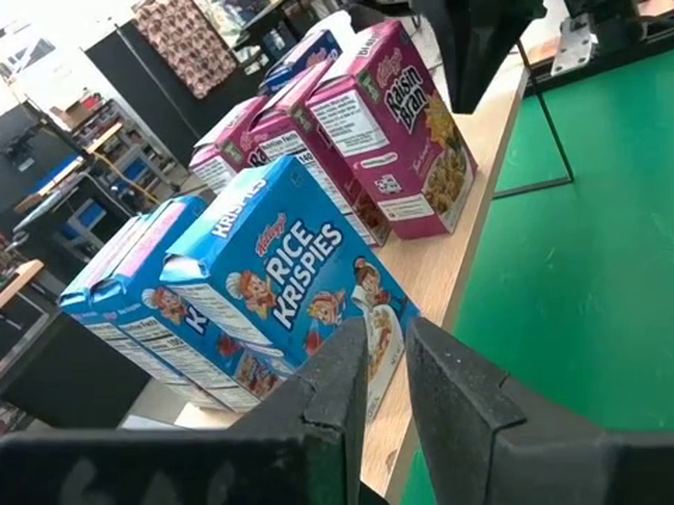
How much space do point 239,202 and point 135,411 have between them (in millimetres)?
2661

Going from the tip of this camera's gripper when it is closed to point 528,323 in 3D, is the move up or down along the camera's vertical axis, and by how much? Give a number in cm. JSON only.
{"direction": "down", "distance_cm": 4.3}

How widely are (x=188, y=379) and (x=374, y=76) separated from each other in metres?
0.207

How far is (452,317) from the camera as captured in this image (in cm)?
26.1

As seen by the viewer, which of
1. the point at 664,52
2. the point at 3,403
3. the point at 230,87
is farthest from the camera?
the point at 230,87

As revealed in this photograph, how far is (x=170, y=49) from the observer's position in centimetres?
524.9

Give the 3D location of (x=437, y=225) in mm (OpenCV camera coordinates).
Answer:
(64, -17, 288)

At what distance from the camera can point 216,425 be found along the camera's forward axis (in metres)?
0.306

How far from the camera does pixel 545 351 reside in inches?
14.46

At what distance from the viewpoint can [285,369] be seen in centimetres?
21.3

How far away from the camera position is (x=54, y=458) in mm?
36

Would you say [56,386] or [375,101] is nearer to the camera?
[375,101]

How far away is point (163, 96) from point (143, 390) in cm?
379.0

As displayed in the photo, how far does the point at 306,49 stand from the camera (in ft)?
1.357

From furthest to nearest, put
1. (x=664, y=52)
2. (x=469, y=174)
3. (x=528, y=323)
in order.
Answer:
1. (x=664, y=52)
2. (x=528, y=323)
3. (x=469, y=174)

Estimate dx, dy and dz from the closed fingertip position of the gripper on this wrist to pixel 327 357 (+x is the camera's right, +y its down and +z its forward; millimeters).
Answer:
(-14, -1, -27)

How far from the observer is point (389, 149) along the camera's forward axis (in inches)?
10.03

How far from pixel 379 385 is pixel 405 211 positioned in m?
0.111

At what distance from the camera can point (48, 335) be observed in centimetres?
239.8

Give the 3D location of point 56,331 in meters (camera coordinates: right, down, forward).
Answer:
(-1.497, 0.425, 2.436)

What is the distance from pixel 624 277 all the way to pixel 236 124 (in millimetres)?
337

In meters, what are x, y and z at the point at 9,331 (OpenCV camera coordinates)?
(-1.769, 0.429, 2.461)

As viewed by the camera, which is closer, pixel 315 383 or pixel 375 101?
pixel 315 383

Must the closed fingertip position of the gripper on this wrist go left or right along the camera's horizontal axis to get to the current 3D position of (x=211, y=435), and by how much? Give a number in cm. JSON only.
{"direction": "left", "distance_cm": 2.2}

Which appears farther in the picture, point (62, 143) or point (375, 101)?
point (62, 143)

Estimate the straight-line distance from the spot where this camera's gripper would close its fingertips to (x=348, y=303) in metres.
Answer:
0.113

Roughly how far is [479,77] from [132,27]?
5729 millimetres
